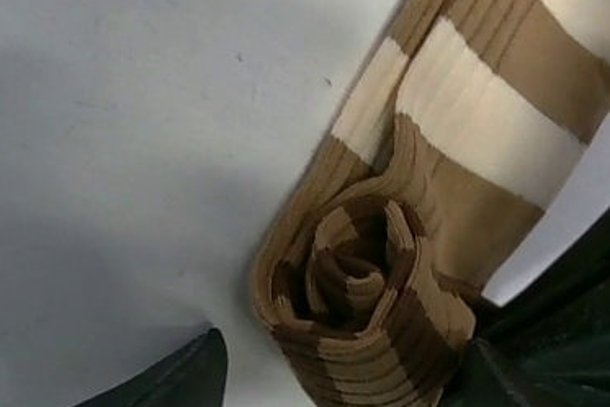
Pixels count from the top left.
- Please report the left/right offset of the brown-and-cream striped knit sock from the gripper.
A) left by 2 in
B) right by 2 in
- B)
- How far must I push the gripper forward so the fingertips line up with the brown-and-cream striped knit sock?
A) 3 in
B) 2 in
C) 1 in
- A)
